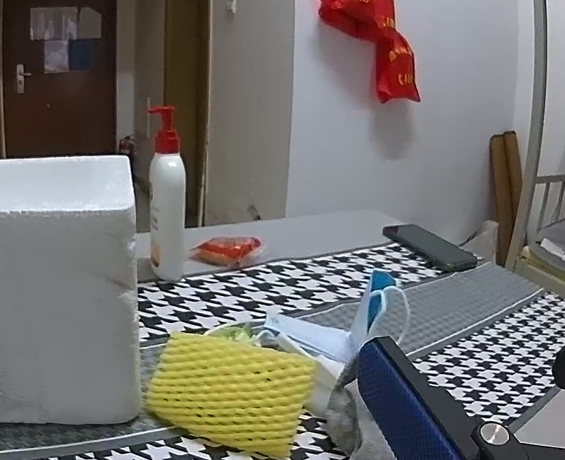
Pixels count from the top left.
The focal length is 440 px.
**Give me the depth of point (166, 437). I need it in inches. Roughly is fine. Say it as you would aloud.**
Eleven inches

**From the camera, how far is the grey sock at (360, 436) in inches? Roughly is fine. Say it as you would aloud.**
Ten inches

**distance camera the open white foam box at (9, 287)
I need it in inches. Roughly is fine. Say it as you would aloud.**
Eight inches

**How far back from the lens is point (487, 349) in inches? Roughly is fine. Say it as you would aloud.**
Sixteen inches

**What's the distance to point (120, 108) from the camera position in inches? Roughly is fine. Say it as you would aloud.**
One hundred forty-four inches

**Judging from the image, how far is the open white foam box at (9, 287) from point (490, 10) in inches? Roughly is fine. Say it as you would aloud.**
Ninety-nine inches

